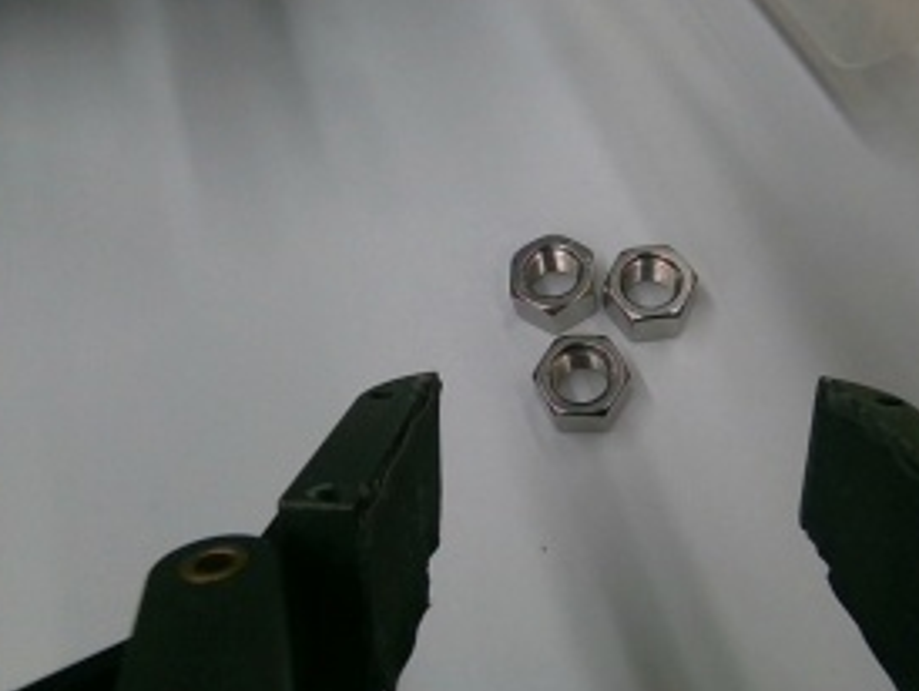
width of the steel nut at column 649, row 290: 2.2 cm
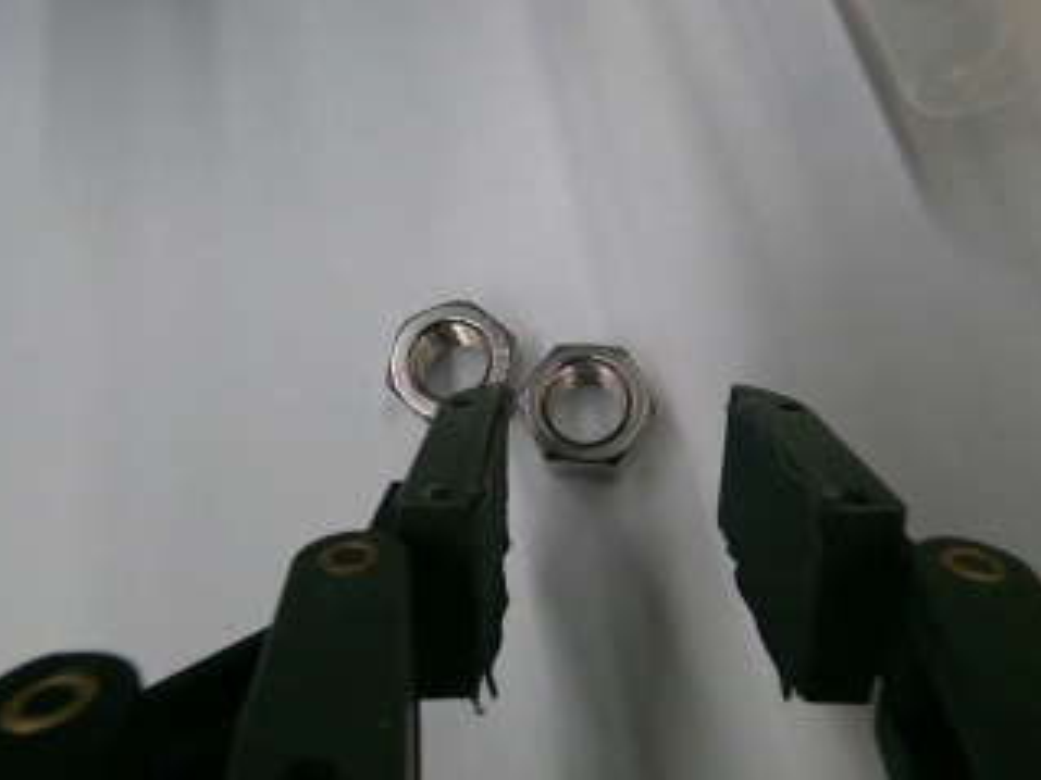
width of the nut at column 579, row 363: 2.2 cm
